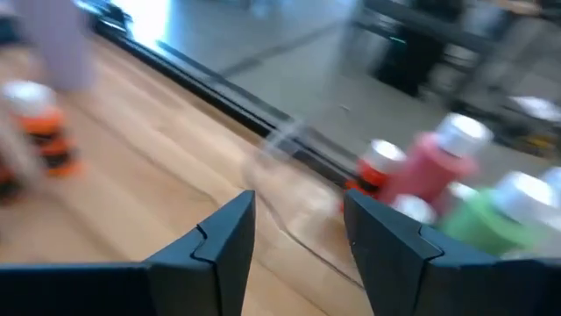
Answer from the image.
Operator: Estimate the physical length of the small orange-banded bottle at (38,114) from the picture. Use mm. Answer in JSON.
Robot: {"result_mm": 100}
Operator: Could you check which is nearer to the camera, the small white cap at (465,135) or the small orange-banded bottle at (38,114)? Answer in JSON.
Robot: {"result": "small white cap"}
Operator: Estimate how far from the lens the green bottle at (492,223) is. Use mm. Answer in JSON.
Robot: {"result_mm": 196}
